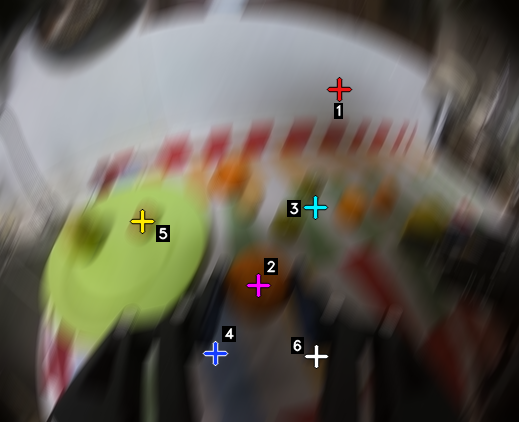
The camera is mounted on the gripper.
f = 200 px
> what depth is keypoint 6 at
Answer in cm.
11.3
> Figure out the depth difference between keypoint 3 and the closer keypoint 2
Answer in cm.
12.3
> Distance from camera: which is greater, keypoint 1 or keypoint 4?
keypoint 1
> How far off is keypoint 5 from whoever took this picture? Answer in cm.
17.7
